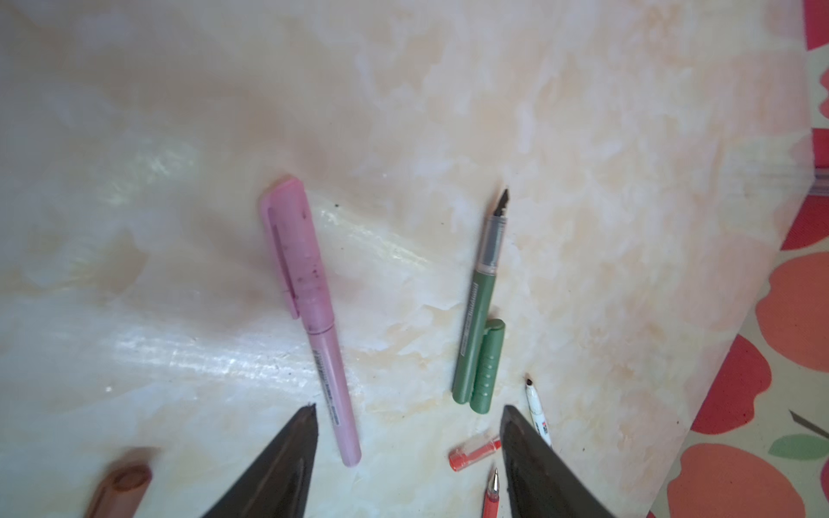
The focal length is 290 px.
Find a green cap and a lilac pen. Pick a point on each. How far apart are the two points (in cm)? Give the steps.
Green cap: at (496, 328), depth ≈ 17.6 cm
Lilac pen: at (286, 211), depth ≈ 10.5 cm
Offset across the image ≈ 11.3 cm
Depth offset = 17.6 - 10.5 = 7.1 cm
Straight-line distance = √(offset across the image² + depth offset²) = √(11.3² + 7.1²) = 13.3 cm
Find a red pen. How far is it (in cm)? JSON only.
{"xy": [490, 497], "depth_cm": 22.7}
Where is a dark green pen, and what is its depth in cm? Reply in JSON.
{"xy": [496, 222], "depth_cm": 15.8}
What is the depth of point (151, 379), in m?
0.107
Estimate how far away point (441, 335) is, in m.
0.170
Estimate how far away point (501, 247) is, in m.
0.163
